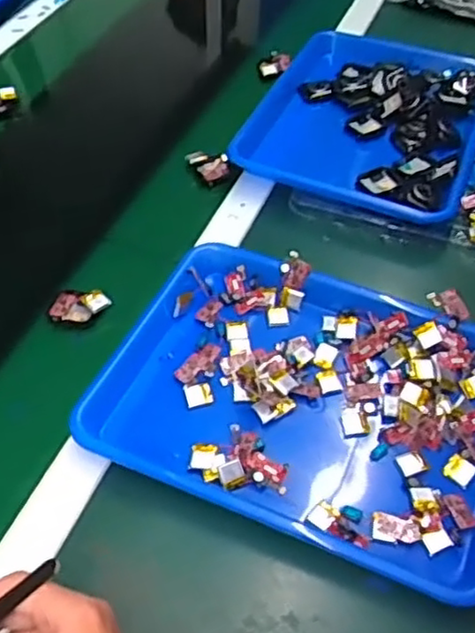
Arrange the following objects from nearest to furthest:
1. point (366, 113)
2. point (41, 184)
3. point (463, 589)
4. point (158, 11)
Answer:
point (463, 589)
point (366, 113)
point (41, 184)
point (158, 11)

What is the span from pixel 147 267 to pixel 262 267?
115mm

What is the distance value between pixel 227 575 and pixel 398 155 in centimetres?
49.6

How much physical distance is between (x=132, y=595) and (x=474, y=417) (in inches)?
11.82

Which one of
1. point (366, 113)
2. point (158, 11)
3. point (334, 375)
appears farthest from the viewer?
point (158, 11)

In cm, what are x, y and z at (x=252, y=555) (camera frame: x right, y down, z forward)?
(1.1, 17.2, 48.3)

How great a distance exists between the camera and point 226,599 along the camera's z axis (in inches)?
18.30

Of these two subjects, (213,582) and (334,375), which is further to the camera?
(334,375)

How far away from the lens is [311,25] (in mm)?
1056

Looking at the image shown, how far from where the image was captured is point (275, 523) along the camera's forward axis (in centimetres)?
48.1

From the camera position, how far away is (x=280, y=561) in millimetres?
479

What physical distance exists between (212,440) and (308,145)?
0.396m

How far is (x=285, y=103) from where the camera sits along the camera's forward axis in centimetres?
84.1

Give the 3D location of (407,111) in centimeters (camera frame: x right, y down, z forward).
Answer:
(20.0, -24.0, 80.8)

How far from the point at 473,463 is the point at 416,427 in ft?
0.175

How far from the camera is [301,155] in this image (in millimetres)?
762

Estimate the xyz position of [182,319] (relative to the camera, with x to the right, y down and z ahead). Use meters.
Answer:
(-0.050, 0.003, 0.618)

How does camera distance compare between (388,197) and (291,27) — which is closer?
(388,197)

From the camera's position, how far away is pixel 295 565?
0.475m

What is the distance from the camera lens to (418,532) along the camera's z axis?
480mm

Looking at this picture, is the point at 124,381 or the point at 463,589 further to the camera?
the point at 124,381

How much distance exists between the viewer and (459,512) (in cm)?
49.5

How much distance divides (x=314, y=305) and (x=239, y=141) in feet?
0.731
